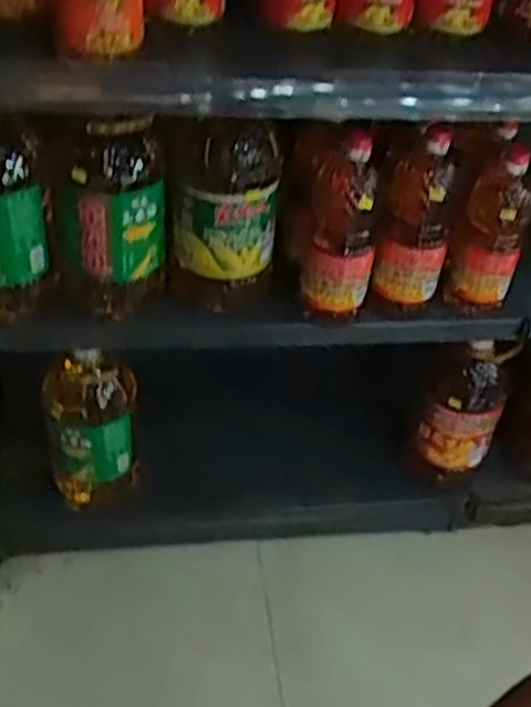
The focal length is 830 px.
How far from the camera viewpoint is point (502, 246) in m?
1.274

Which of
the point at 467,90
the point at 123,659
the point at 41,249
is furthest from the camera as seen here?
the point at 123,659

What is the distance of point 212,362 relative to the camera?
1355 mm

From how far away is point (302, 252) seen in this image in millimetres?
1253

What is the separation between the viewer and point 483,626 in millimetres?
1621

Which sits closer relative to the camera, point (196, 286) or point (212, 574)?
point (196, 286)

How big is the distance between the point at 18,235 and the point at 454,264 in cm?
66.2

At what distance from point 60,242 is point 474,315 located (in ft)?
2.154

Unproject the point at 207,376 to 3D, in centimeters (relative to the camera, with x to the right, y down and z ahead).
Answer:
(-9.6, 3.9, 137.5)

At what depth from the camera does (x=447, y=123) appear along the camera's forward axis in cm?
114.7

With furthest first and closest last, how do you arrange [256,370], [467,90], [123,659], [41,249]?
[123,659]
[256,370]
[41,249]
[467,90]

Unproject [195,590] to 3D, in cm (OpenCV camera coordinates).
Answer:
(-13.7, 46.0, 159.1)

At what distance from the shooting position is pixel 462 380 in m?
1.432

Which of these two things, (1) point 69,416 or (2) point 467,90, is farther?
(1) point 69,416

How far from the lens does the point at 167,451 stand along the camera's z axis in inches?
58.48

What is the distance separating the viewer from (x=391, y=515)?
161.2 cm

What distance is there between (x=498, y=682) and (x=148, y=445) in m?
0.819

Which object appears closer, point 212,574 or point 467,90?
point 467,90

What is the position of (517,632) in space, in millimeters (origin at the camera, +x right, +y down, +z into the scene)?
(503, 557, 1617)

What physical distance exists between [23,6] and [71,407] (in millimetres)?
604

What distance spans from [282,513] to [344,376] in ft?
1.091

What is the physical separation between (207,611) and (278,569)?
0.163 meters

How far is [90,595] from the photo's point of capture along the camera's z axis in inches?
61.94
